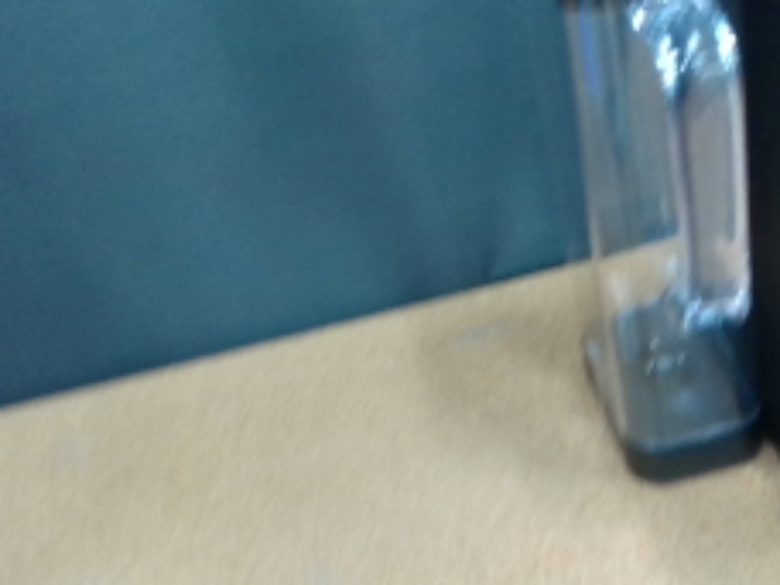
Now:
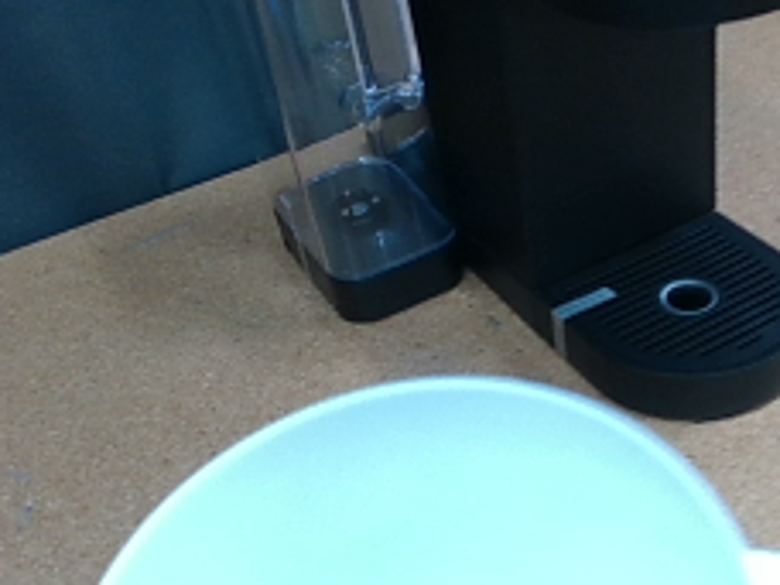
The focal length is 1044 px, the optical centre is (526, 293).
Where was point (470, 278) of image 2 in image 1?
[768, 453]
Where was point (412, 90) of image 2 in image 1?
[741, 306]
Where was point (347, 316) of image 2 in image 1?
[634, 470]
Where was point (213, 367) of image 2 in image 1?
[502, 501]
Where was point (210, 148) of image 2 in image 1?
[532, 246]
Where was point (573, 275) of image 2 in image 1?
out of view
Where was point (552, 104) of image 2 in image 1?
out of view
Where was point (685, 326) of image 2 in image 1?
out of view
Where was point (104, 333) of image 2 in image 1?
[410, 436]
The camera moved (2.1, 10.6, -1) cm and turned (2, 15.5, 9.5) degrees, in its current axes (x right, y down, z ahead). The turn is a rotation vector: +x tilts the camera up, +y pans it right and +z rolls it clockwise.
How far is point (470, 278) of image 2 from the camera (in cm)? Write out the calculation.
Same point in image 1: (768, 453)
Lens distortion: small
Without the rotation = (768, 453) rotated by (-2, -15.5, -9.5) degrees = (509, 467)
Shift in y = 467 - 278 = 189 px
Pixels from centre = 467 - 293 = 174 px
Depth = (focal length * move down - pixels from centre * move ahead) / shift = (1044 * 10.6 - 174 * (-1)) / 189 = (11066.4 - (-174)) / 189 = 11240.4 / 189 = 59.5 cm
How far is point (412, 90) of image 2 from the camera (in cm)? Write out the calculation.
Same point in image 1: (741, 306)
Lens distortion: small
Without the rotation = (741, 306) rotated by (-2, -15.5, -9.5) degrees = (459, 330)
Shift in y = 330 - 90 = 240 px
Pixels from centre = 330 - 293 = 37 px
Depth = (focal length * move down - pixels from centre * move ahead) / shift = (1044 * 10.6 - 37 * (-1)) / 240 = (11066.4 - (-37)) / 240 = 11103.4 / 240 = 46.3 cm
